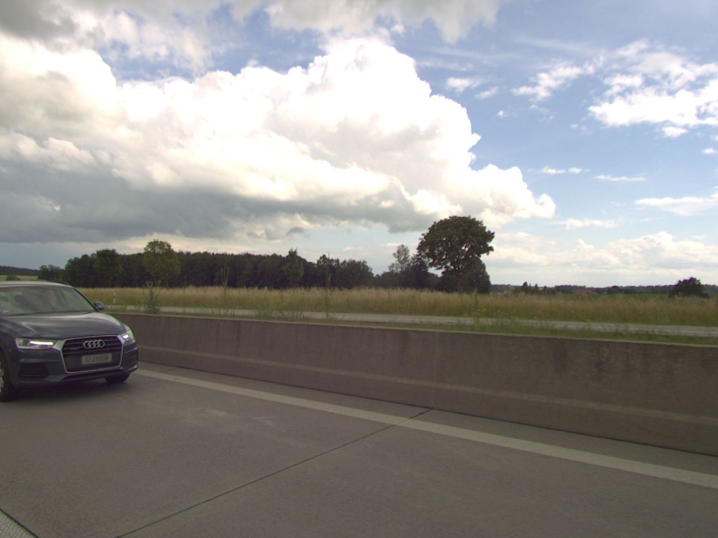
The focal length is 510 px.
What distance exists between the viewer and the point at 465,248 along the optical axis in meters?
38.5

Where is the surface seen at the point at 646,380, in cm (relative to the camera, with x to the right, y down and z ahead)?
(264, 101, 506)

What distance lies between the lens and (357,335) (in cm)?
696

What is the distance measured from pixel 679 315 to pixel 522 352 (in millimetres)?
22483

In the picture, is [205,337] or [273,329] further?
[205,337]

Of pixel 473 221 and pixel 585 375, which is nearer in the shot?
pixel 585 375

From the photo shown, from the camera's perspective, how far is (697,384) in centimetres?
487

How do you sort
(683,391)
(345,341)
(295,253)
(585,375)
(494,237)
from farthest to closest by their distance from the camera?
1. (295,253)
2. (494,237)
3. (345,341)
4. (585,375)
5. (683,391)

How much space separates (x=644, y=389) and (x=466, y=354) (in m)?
1.74

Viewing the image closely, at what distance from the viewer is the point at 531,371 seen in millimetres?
5609

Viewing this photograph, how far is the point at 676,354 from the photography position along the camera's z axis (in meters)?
4.95

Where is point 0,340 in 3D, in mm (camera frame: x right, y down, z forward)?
(-6325, 1220, 8428)

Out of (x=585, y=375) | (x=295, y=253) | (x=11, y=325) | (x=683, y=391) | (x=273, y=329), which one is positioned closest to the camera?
(x=683, y=391)

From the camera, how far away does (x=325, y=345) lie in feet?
23.7

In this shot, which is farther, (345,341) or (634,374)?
(345,341)

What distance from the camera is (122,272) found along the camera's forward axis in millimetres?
72040

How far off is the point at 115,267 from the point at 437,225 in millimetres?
50486

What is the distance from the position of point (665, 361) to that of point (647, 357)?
136mm

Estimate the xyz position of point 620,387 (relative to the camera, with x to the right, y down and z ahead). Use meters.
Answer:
(2.49, 1.10, 5.20)

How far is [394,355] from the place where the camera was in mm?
6591

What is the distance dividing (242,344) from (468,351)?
3799mm

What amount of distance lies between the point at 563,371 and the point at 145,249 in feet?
208

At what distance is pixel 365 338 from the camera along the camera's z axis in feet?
22.7
